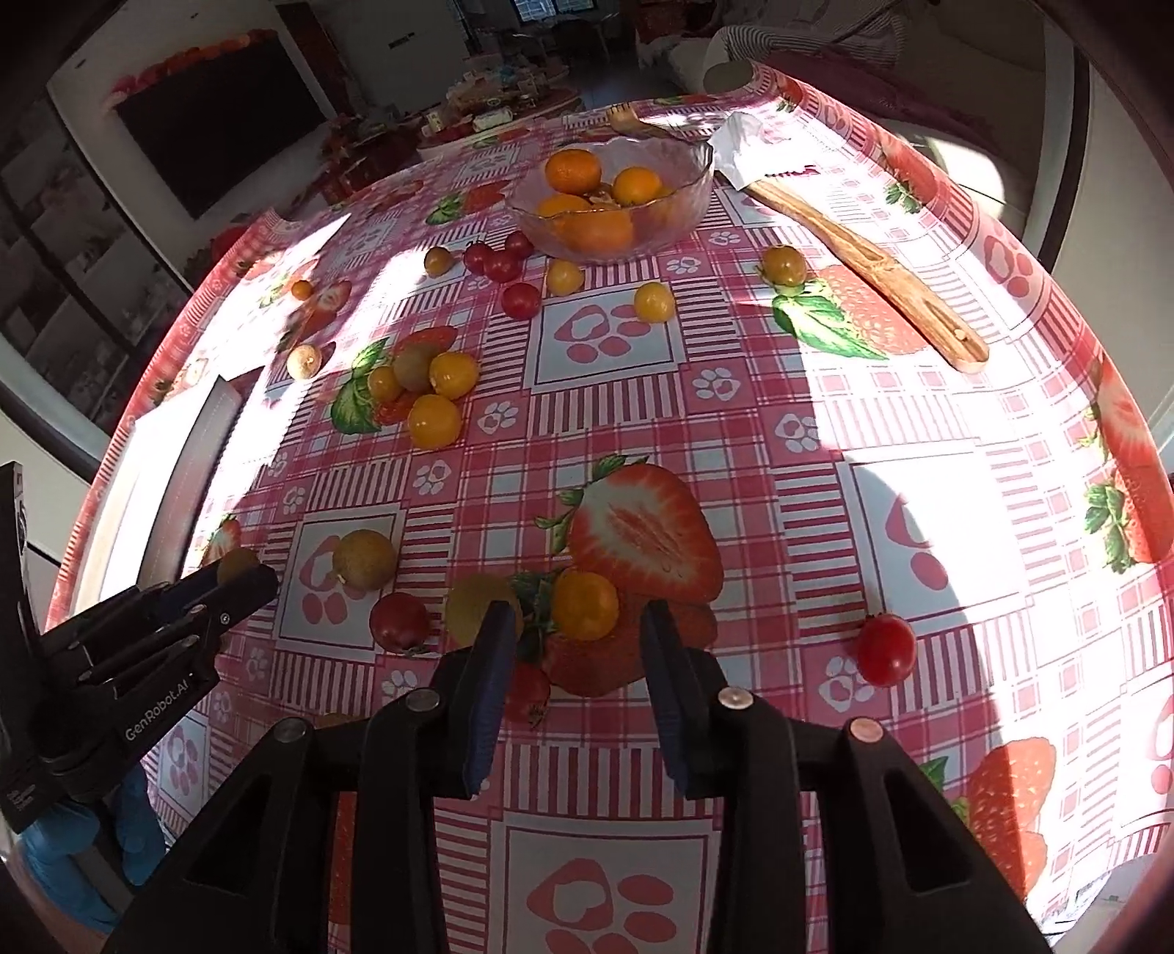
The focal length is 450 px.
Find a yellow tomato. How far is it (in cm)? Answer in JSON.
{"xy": [585, 604], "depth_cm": 13.1}
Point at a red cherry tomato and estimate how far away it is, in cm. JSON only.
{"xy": [886, 647], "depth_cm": 10.4}
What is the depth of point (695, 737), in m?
0.065
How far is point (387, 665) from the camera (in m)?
0.157
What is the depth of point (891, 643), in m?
0.104
